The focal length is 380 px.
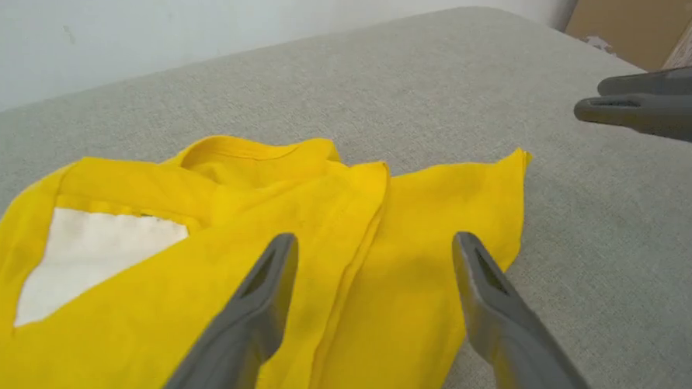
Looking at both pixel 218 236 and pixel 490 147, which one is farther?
pixel 490 147

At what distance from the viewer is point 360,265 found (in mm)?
153

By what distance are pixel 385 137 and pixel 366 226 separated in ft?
0.446

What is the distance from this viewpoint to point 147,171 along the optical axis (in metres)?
0.199

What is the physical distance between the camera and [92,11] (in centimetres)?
45.3

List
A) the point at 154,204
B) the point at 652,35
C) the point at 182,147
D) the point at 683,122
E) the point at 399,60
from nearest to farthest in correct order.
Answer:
the point at 683,122, the point at 154,204, the point at 182,147, the point at 399,60, the point at 652,35

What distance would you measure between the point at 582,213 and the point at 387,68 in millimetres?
222

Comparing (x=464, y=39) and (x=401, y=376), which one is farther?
(x=464, y=39)

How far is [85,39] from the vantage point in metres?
0.467

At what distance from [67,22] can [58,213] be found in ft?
1.227

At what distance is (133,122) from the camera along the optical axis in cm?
28.5

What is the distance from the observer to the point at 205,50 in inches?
21.41

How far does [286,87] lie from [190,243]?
20.8 centimetres

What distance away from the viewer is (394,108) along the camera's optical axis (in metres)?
0.315

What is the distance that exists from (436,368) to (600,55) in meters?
0.503

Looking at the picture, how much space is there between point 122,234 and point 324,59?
0.262m

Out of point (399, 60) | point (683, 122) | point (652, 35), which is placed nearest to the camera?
point (683, 122)

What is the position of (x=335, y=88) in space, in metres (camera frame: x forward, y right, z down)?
(0.335, -0.008, -0.090)

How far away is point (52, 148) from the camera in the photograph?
26.0 cm

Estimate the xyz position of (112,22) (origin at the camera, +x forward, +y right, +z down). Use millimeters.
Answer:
(471, -267, -197)

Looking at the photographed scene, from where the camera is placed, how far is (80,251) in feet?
0.563

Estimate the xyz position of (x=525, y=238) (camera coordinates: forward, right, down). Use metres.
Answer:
(0.226, 0.112, 0.028)

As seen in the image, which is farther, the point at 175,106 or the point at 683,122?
the point at 175,106
